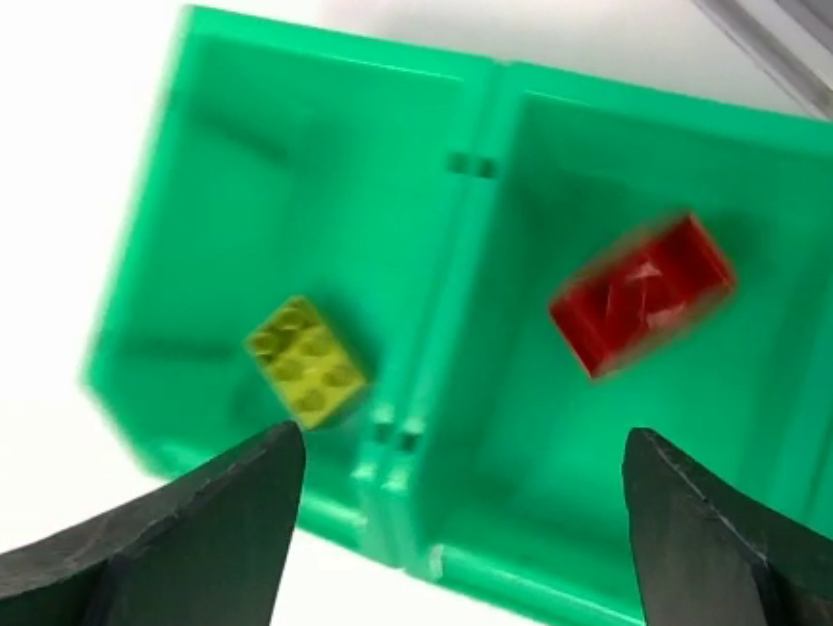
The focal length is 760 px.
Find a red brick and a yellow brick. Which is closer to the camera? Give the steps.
Red brick: at (641, 293), depth ≈ 25.2 cm
Yellow brick: at (310, 361), depth ≈ 30.7 cm
Compare the depths: 25.2 < 30.7
Answer: red brick
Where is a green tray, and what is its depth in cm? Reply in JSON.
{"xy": [337, 51], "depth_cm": 24.8}
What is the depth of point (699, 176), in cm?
25.5
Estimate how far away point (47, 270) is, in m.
0.368
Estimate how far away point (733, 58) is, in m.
0.295
